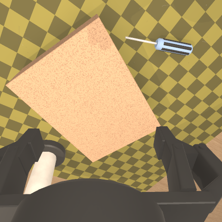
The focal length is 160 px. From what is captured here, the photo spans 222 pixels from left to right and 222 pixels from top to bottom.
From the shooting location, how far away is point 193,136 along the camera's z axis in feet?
1.513

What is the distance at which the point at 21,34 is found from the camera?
275 millimetres

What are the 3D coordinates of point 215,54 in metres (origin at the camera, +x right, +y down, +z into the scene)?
(0.215, -0.117, 0.332)

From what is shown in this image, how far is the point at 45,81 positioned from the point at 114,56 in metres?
0.112

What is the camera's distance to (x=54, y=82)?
0.814 ft

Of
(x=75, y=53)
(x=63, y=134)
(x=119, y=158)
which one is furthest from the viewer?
(x=119, y=158)

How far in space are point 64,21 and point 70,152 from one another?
31.7 centimetres

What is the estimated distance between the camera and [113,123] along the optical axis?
305 mm

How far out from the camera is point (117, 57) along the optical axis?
0.237 metres

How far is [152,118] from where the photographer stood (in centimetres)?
30.8

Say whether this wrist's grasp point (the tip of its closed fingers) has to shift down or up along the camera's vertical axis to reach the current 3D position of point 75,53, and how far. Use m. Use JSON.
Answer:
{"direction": "up", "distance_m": 0.102}

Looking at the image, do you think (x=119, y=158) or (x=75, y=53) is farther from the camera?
(x=119, y=158)

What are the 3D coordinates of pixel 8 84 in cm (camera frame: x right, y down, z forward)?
(-15.3, -3.9, 24.2)

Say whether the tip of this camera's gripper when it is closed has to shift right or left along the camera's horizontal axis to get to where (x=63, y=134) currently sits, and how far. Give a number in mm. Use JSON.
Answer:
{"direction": "left", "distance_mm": 80}

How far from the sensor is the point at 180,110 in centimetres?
40.4

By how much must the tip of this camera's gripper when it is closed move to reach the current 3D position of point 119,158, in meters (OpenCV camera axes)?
(0.034, 0.122, 0.353)

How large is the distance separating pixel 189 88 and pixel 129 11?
0.212m

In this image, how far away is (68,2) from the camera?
0.844ft

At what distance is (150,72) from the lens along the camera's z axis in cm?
33.9

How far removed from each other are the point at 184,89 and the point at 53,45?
293 mm

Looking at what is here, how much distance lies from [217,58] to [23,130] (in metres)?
0.462

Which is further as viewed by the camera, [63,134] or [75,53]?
[63,134]

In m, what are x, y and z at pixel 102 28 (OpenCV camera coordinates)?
(-0.011, -0.109, 0.214)

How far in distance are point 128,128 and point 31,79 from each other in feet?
0.620

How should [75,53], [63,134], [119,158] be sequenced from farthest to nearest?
1. [119,158]
2. [63,134]
3. [75,53]
